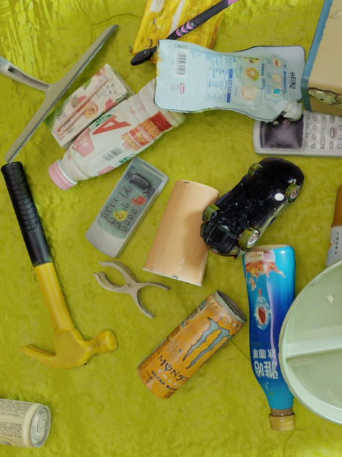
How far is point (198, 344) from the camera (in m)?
0.701
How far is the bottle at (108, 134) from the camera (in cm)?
77.4
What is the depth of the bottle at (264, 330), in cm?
69.9
